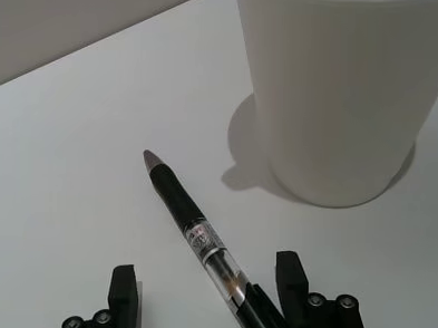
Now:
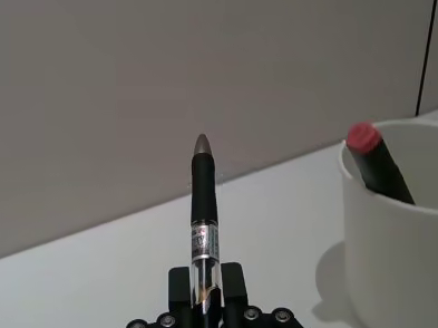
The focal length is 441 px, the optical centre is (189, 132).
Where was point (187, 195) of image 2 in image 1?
[67, 53]
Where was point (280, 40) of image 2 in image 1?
out of view
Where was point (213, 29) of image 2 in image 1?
out of view
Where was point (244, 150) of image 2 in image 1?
out of view
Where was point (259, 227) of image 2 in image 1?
[157, 81]
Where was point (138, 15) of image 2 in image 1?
out of view
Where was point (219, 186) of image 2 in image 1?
[107, 37]
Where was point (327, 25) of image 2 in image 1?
out of view
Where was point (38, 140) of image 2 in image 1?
out of view
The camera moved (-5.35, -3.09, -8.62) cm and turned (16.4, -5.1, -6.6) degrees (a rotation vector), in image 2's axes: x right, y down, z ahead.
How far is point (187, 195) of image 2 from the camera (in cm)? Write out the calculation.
Match in image 1: (67, 53)
Lens distortion: small
Corrected for the turn = (67, 53) rotated by (-16.4, 5.1, 6.6) degrees = (112, 170)
Parallax in x = 112 - 187 = -75 px
Pixels from centre = 112 - 189 = -77 px
Depth = (focal length * move right - pixels from centre * move ahead) / parallax = (441 * (-5.35) - (-77) * (-8.62)) / (-75) = (-2359.35 - 663.74) / (-75) = -3023.09 / (-75) = 40.3 cm
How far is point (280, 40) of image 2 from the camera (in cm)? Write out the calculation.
Match in image 1: out of view, so can't triangulate
Depth ~ 37.9 cm
